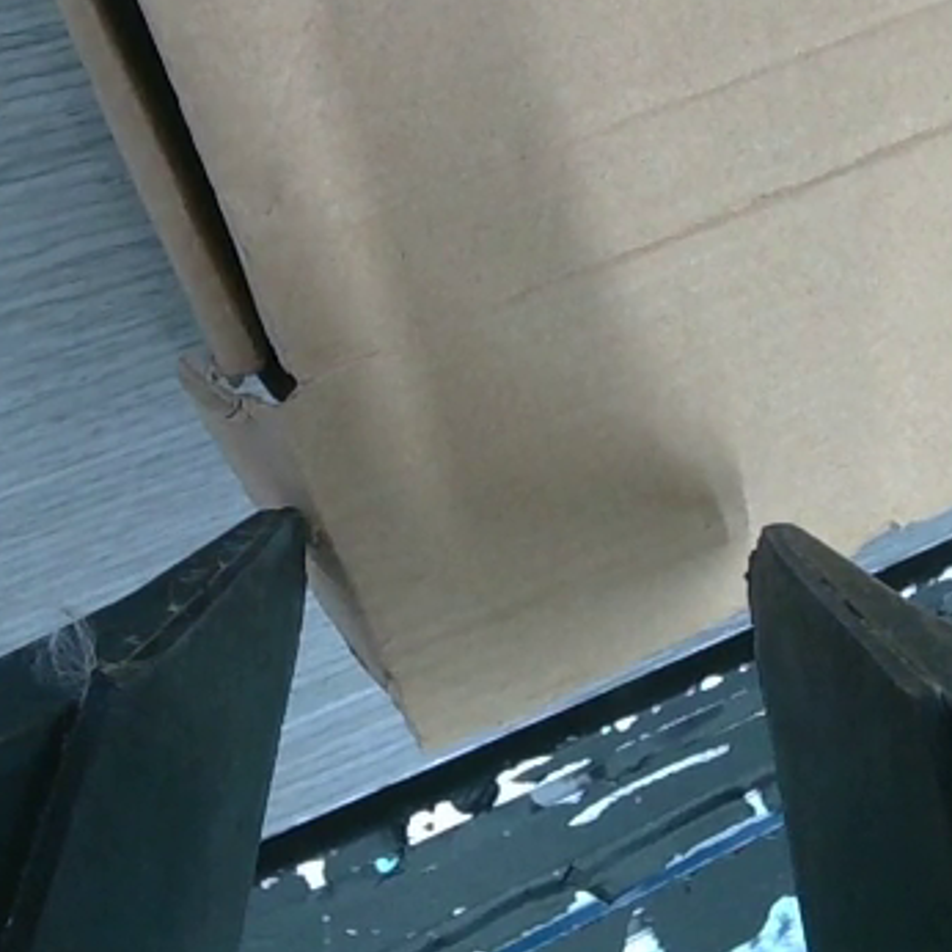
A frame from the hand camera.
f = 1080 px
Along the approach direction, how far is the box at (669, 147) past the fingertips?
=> Approx. 3.4 cm.
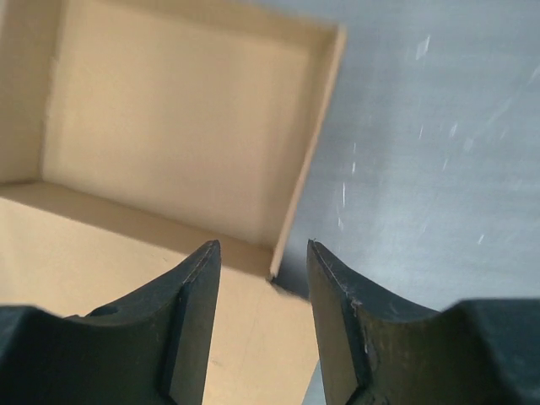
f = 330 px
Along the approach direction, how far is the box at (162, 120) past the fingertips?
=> Approx. 17.5 cm.
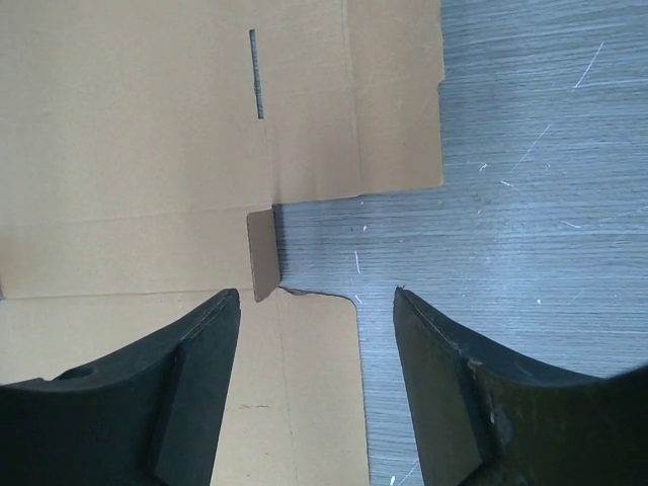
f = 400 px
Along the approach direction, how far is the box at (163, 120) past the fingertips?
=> Approx. 17.9 cm.
